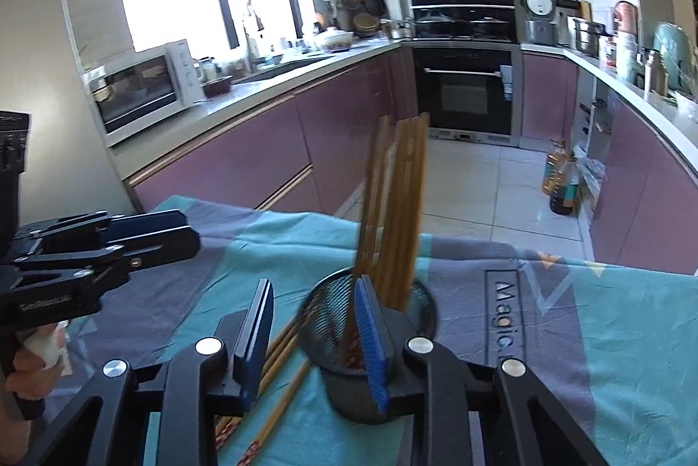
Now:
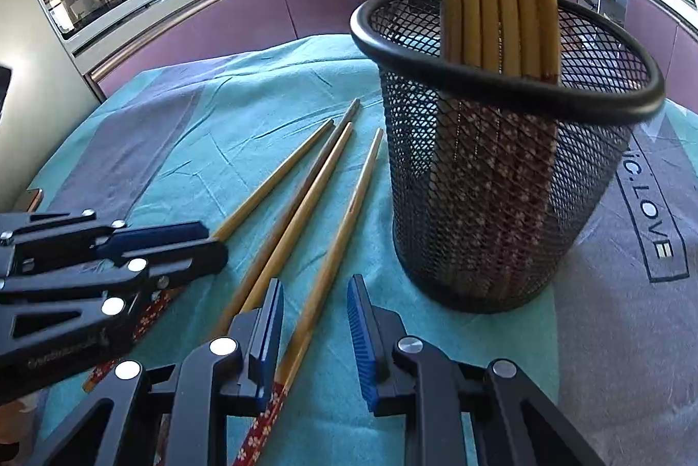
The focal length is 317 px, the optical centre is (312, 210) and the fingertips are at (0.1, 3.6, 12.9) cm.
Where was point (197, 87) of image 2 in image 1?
[222, 245]
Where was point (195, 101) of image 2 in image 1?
[220, 258]
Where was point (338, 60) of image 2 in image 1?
[321, 246]
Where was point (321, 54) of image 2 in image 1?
[310, 237]
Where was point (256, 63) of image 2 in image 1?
[266, 232]
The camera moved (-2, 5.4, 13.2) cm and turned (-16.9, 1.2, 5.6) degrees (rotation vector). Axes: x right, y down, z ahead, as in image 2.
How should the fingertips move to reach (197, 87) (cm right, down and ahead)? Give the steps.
Same point in image 1: (222, 245)
Lens distortion: too large to triangulate
Estimated depth ≈ 27.0 cm
Right of the camera ≈ -10.8 cm
Down from the camera ≈ -11.7 cm
Offset = (right, down, depth) - fingertips = (-10.8, -11.7, 27.0) - (0.1, 3.6, 12.9) = (-10.9, -15.3, 14.1) cm
Is that point where the fingertips would close? no
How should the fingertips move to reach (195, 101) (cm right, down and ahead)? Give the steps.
Same point in image 1: (220, 258)
Lens distortion: too large to triangulate
Estimated depth ≈ 26.0 cm
Right of the camera ≈ -10.6 cm
Down from the camera ≈ -9.9 cm
Offset = (right, down, depth) - fingertips = (-10.6, -9.9, 26.0) - (0.1, 3.6, 12.9) = (-10.7, -13.5, 13.1) cm
Is that point where the fingertips would close? no
